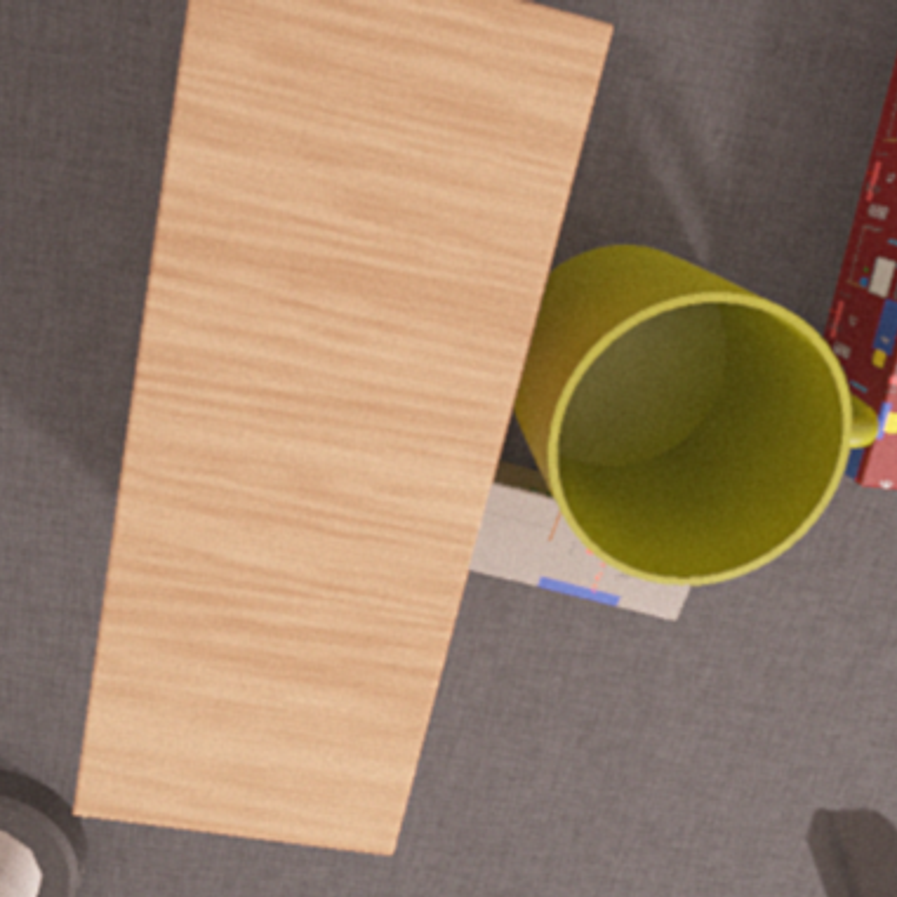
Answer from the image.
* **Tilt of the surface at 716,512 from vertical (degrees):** 0
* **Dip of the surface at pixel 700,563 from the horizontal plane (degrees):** 90
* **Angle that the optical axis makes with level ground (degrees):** 70
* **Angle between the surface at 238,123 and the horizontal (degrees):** 0
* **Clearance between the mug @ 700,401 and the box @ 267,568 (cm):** 2.7
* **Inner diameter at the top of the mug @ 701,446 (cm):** 9.4
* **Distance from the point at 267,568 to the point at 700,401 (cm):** 23.8
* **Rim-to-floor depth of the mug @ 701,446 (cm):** 10.8
